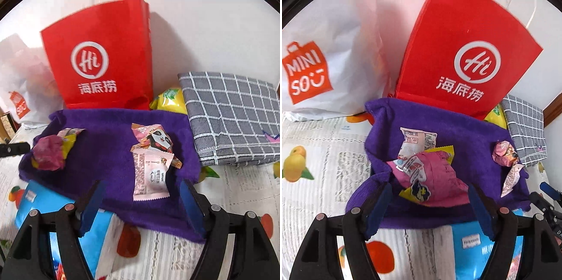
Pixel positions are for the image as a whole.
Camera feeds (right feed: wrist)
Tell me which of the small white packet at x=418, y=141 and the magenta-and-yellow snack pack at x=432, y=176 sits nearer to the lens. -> the magenta-and-yellow snack pack
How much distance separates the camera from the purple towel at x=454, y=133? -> approximately 277 mm
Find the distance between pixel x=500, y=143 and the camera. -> approximately 248 mm
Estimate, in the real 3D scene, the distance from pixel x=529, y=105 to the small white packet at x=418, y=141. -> approximately 465 mm
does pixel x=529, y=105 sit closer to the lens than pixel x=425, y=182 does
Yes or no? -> no
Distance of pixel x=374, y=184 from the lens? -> approximately 142 mm
